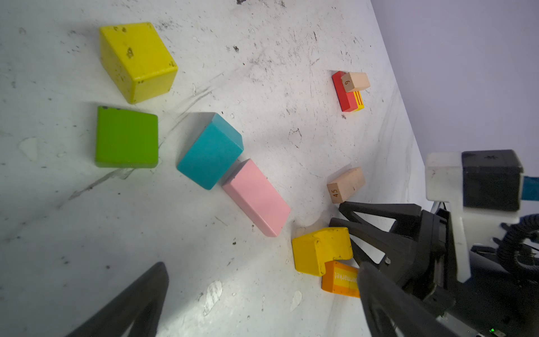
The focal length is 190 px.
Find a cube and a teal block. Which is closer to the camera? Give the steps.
Cube: pixel (137, 61), depth: about 10.8 cm
Teal block: pixel (210, 152), depth: about 13.6 cm
Compare the depths: 10.8 < 13.6
Closer: cube
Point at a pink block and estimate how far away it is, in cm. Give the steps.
Pixel: (256, 197)
Edge pixels: (243, 211), (272, 185)
Span in pixels = sqrt((272 - 243)^2 + (211 - 185)^2) = 39 px
Actual span: about 3.2 cm
Distance from the camera = focal length * actual span / span in pixels = 190 * 3.2 / 39 = 15.6 cm
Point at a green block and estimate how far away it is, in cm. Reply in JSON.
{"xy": [126, 137], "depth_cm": 10.9}
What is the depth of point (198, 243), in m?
0.135
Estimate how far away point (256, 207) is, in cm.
15.4
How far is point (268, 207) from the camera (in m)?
0.161
